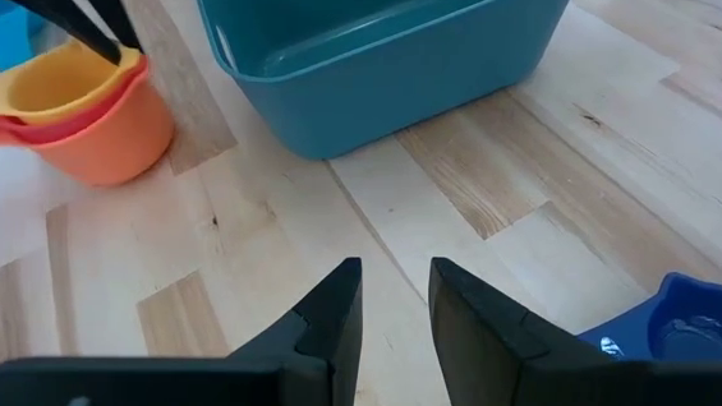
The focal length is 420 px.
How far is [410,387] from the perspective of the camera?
0.596 ft

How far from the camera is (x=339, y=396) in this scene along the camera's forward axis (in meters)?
0.068

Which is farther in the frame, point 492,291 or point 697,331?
point 697,331

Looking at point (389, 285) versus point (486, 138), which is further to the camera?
point (486, 138)

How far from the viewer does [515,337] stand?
0.212 ft

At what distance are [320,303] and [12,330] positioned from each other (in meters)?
0.241

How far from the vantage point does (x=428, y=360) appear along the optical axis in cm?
18.6

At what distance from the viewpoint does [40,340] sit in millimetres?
218

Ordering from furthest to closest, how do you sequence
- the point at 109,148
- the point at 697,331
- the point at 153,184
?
1. the point at 153,184
2. the point at 109,148
3. the point at 697,331

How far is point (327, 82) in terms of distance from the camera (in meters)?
0.193

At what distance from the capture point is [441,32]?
0.195 meters

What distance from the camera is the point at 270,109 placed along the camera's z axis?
0.207 m

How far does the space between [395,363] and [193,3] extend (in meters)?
0.366

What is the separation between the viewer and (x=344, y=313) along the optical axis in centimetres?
7.3

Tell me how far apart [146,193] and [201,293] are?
8.8 cm

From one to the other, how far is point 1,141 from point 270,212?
0.490 feet

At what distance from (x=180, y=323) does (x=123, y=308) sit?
37mm

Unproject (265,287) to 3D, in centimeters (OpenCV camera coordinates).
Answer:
(-5.0, 4.4, 21.7)

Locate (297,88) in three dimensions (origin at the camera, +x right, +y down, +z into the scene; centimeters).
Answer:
(-2.9, -5.2, 19.1)

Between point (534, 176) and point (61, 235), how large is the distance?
28.7 cm

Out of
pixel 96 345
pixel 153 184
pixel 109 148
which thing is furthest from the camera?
pixel 153 184

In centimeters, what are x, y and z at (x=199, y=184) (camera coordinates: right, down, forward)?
(-10.2, -1.2, 26.2)

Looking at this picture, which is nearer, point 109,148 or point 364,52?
point 364,52
